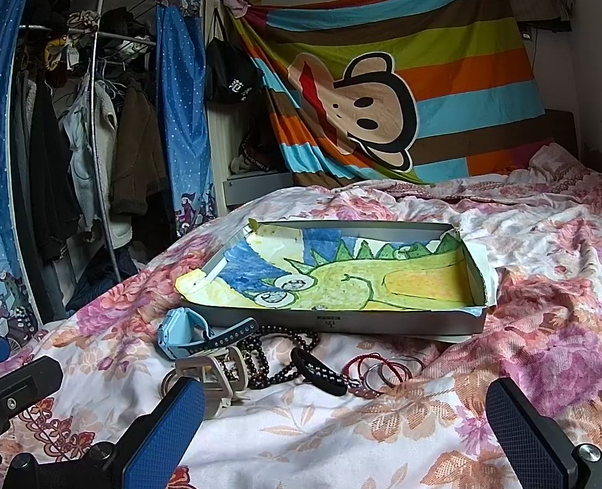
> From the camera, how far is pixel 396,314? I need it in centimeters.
30.8 cm
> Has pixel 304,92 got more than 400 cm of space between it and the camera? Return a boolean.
False
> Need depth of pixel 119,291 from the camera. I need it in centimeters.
52.4 cm
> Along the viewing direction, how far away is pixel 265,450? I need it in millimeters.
185 mm
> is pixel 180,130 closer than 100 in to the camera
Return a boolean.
True
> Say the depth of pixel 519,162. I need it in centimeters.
140.8 cm
